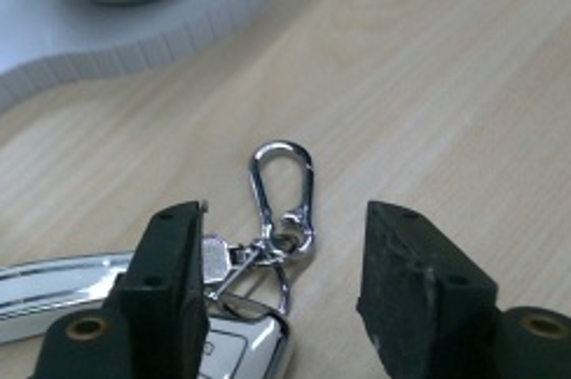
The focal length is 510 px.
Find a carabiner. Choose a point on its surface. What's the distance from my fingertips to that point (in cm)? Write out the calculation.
Where the fingertips would meet: at (286, 239), depth ≈ 11.4 cm
Carabiner: at (286, 242), depth ≈ 15.6 cm
Forward = object depth - fingertip depth = 15.6 - 11.4 = 4.2 cm
Right of the fingertips ≈ 0.4 cm
Down from the fingertips ≈ 0.4 cm
Distance = √(forward² + right² + down²) = √(4.2² + 0.4² + 0.4²) = 4.2 cm
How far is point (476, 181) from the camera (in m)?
0.157
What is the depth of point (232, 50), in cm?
20.4
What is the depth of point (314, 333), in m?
0.144
